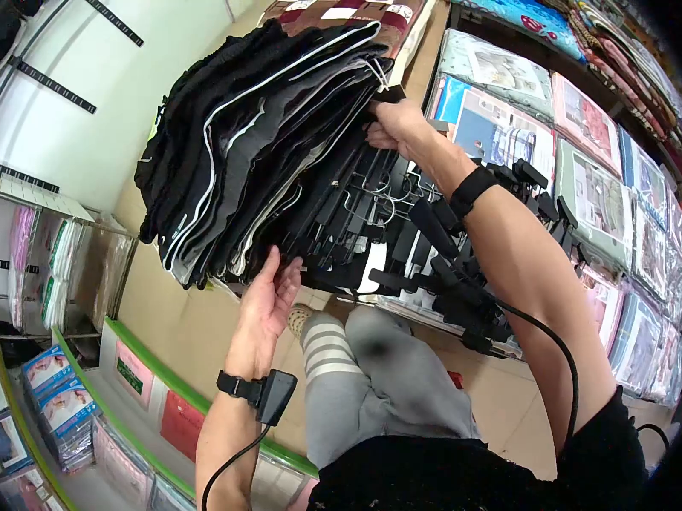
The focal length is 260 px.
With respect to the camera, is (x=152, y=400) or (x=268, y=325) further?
(x=152, y=400)

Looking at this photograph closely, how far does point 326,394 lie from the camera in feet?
1.62

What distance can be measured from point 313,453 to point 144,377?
103.1 cm

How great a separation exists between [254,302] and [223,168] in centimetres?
17.4

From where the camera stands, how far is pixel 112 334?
3.242 feet

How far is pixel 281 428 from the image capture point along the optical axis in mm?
922

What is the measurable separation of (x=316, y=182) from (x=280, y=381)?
28.5 centimetres

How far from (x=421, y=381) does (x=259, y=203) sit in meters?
0.45

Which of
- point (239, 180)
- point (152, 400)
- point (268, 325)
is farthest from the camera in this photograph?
point (152, 400)

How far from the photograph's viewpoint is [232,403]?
0.828 ft

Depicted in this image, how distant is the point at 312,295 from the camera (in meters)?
1.10

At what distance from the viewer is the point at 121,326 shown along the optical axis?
1.05 metres

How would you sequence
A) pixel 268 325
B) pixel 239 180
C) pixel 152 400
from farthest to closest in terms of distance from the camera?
1. pixel 152 400
2. pixel 268 325
3. pixel 239 180

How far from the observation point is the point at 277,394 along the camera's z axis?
0.868ft

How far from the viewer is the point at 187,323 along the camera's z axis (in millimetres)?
1046

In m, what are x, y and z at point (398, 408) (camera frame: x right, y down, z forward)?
(0.121, 0.304, 0.450)

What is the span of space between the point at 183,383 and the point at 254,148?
1168mm

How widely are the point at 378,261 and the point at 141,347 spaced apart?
4.304 feet

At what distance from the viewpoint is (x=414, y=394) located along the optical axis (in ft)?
1.50

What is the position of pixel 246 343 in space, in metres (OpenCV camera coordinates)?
(-0.117, 0.112, 0.303)

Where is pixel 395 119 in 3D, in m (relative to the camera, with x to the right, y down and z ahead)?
(0.071, -0.170, 0.292)

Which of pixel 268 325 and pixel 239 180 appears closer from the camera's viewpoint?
pixel 239 180
